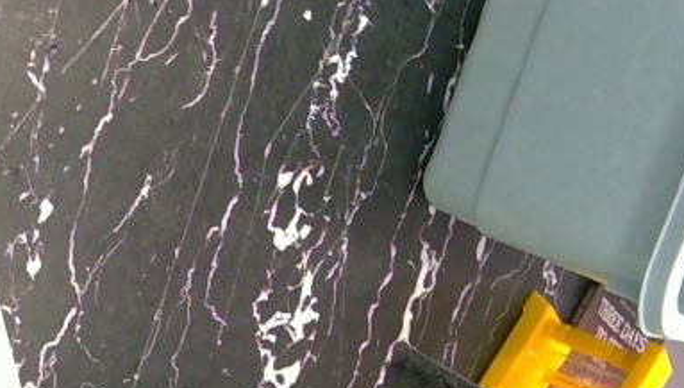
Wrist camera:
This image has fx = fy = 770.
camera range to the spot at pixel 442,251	48.8 centimeters.
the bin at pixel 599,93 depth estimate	38.1 centimeters.
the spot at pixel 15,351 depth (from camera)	28.0 centimeters.
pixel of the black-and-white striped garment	Can't see any black-and-white striped garment.
